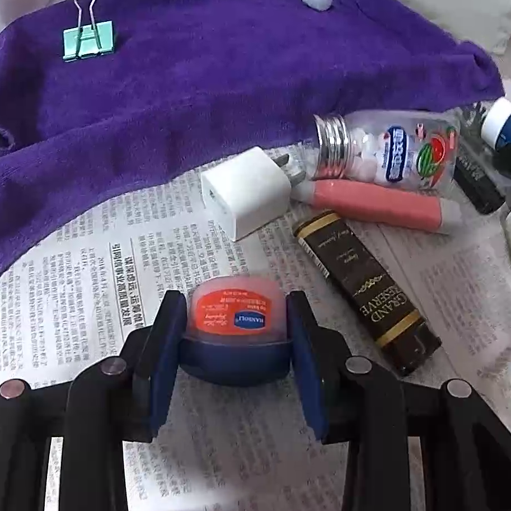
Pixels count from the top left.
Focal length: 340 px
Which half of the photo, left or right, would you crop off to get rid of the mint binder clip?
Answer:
Left.
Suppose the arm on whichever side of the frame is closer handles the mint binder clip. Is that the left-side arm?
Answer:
Yes.
